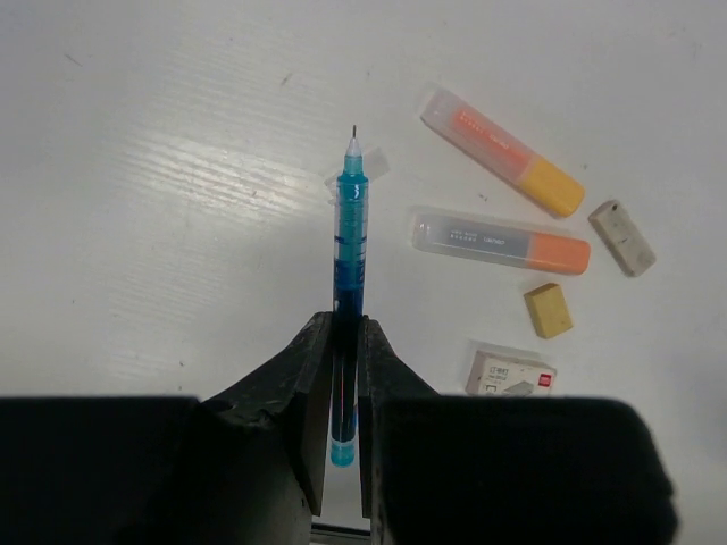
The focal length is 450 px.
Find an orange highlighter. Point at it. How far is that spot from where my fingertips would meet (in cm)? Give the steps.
Where the fingertips would meet: at (345, 326), depth ≈ 14.9 cm
Orange highlighter: at (448, 114), depth ≈ 27.2 cm
Ahead = object depth − fingertip depth = 27.2 − 14.9 = 12.3 cm
Right of the fingertips ≈ 5.8 cm
Down from the fingertips ≈ -11.6 cm
Straight-line distance = √(ahead² + right² + down²) = √(12.3² + 5.8² + (-11.6)²) = 17.9 cm
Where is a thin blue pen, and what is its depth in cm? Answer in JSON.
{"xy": [352, 186], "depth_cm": 12.0}
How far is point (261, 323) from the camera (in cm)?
27.6
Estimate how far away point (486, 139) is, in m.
0.273
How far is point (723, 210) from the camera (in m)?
0.325
